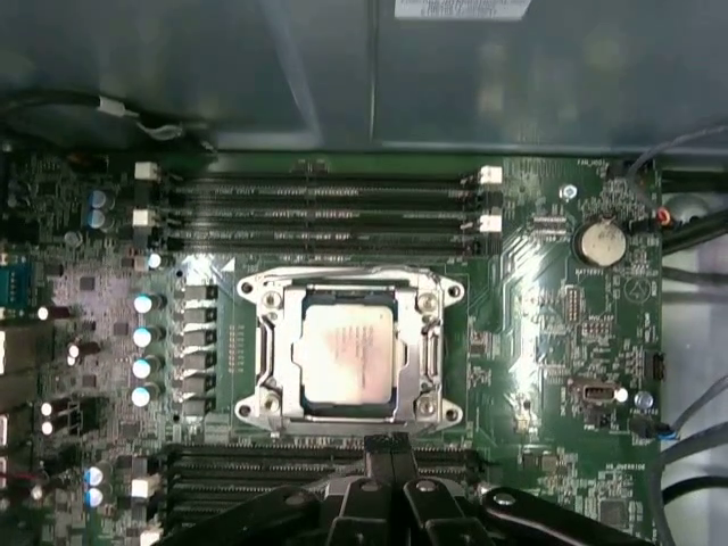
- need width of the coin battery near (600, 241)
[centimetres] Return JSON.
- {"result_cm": 2.2}
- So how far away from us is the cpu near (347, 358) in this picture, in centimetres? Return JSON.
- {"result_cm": 19.7}
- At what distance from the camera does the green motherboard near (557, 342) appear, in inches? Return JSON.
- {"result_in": 8.1}
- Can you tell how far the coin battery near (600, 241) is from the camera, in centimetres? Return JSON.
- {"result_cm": 20.0}
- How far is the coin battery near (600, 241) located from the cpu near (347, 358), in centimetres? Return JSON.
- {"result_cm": 12.4}
